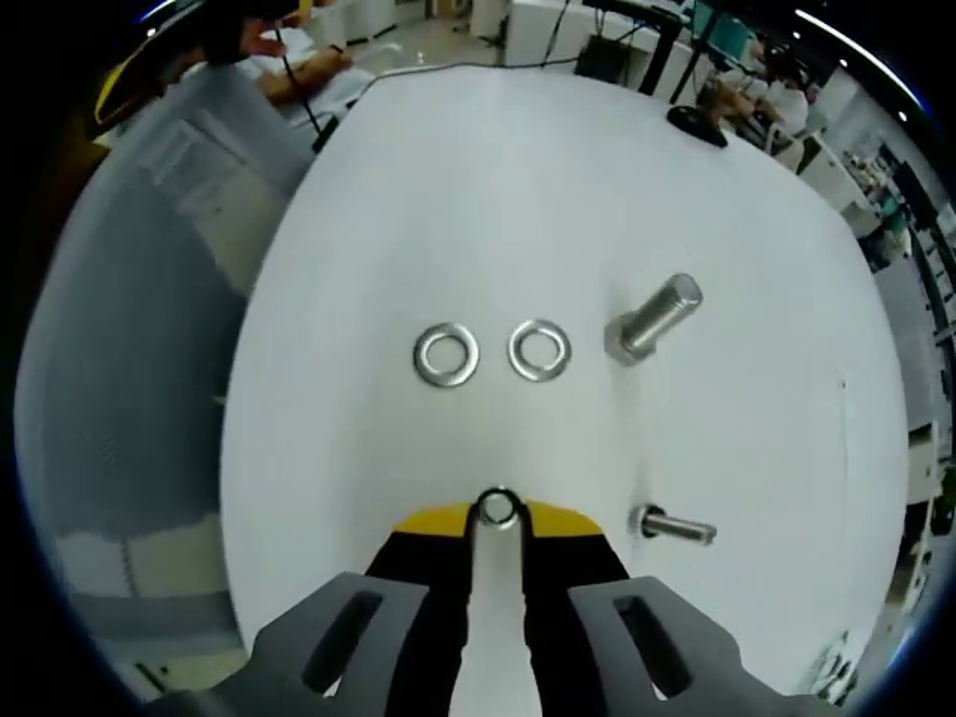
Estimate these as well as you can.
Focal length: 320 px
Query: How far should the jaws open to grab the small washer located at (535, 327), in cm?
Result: It measures about 3 cm.
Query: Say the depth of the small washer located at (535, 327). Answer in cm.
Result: About 18 cm from the camera.
